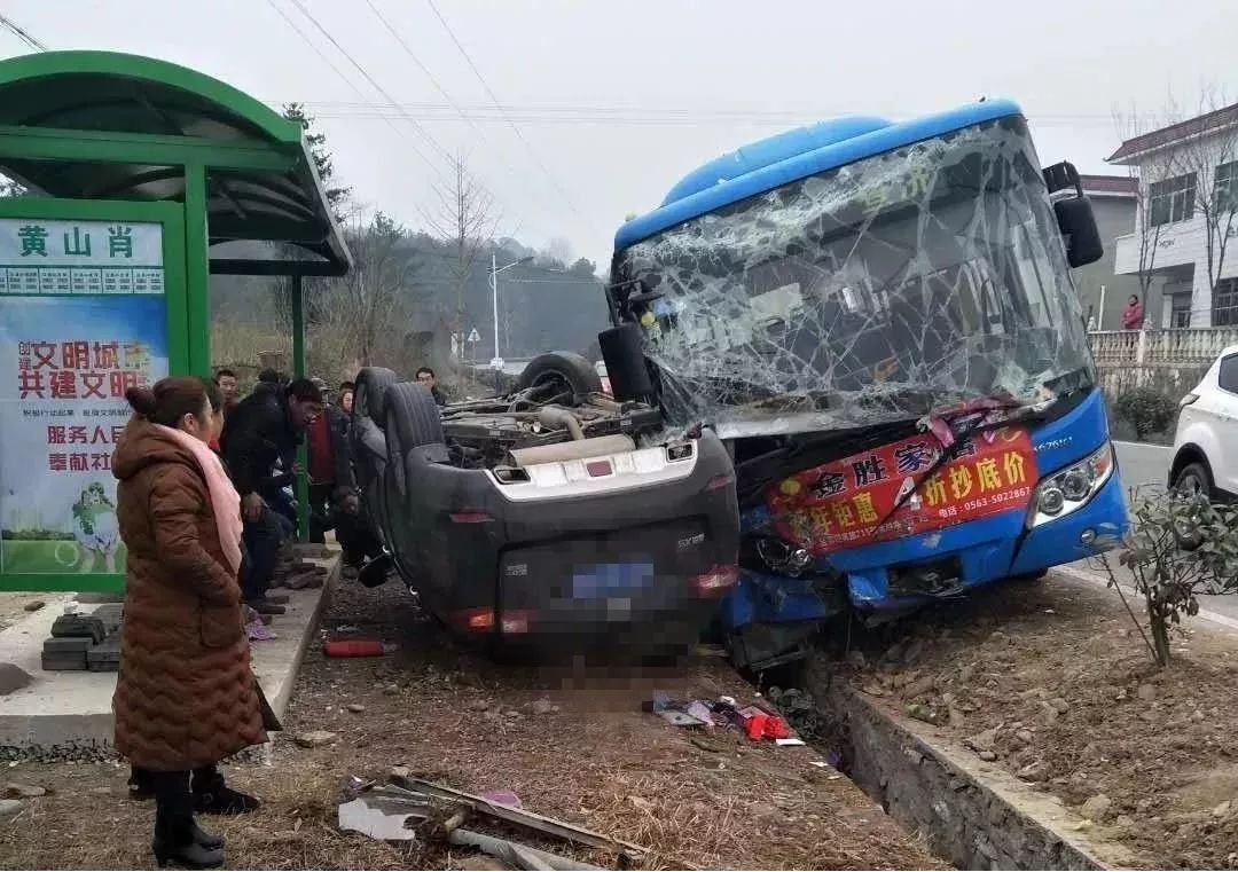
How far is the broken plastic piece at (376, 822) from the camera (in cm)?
383.4
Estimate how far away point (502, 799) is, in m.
4.141
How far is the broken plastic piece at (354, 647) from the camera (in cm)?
644.5
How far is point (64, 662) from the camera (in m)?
5.137
